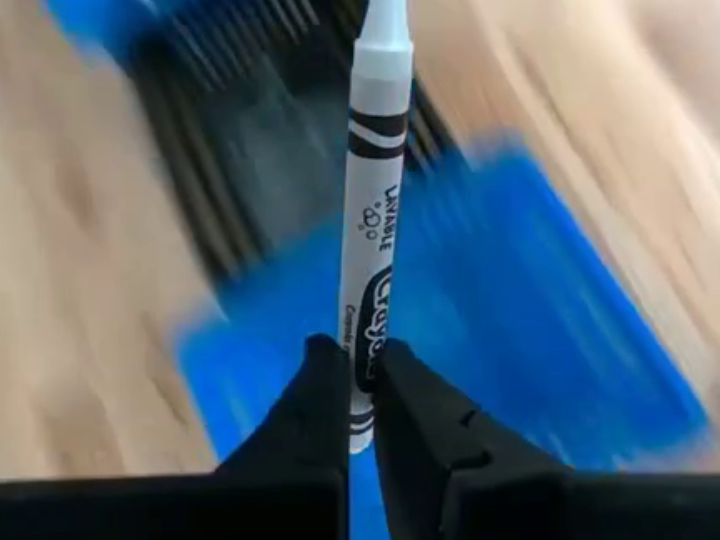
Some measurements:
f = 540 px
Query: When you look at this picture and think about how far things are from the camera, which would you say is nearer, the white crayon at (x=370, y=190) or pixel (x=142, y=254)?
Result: The white crayon at (x=370, y=190) is in front.
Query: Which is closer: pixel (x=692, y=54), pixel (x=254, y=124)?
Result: Pixel (x=692, y=54) sits closer.
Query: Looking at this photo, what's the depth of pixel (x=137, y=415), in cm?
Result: Somewhere near 27.4 cm.
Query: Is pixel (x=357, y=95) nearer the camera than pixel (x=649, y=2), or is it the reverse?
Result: The nearer one is pixel (x=357, y=95).
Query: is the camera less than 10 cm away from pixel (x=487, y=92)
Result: no
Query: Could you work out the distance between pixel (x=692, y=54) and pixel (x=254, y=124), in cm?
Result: My estimate is 20.8 cm.
